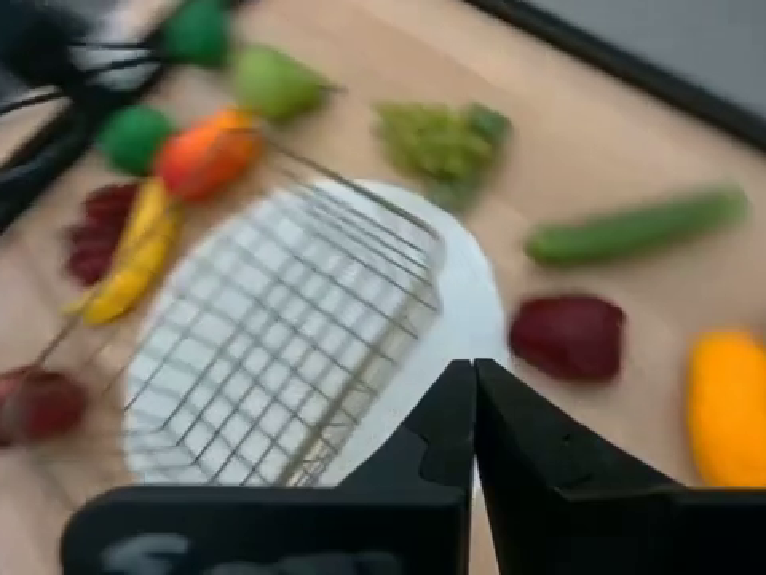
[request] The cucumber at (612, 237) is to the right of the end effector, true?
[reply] yes
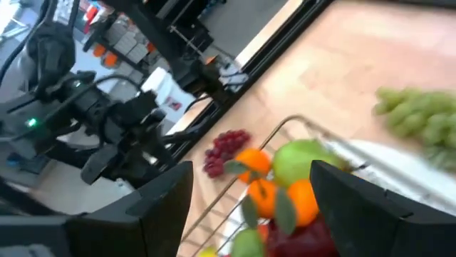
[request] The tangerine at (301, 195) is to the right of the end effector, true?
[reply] yes
